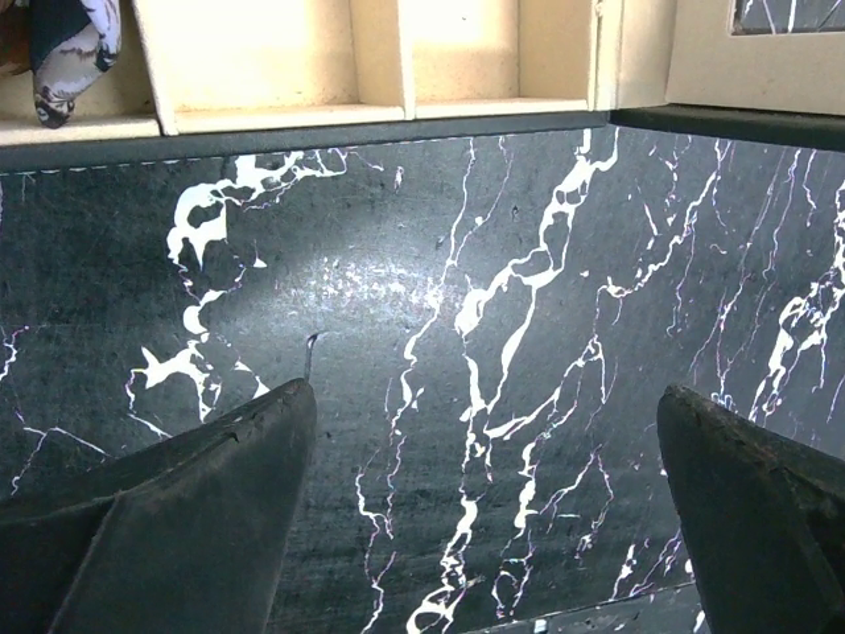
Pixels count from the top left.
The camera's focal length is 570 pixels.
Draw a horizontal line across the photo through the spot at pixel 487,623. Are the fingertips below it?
No.
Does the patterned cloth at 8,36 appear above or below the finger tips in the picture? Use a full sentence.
The patterned cloth at 8,36 appears above the finger tips in the picture.
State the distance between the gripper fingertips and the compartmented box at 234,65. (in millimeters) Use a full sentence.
Measured from the fingertips, the compartmented box at 234,65 is 121 mm away.
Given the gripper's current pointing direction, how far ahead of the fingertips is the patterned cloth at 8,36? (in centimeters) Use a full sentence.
The forward offset of the patterned cloth at 8,36 from the gripper's fingertips along the gripper's axis is 4 cm.
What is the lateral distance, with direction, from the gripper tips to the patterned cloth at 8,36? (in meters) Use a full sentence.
The lateral move that lines the hand up with the patterned cloth at 8,36 is 0.10 m to the left.
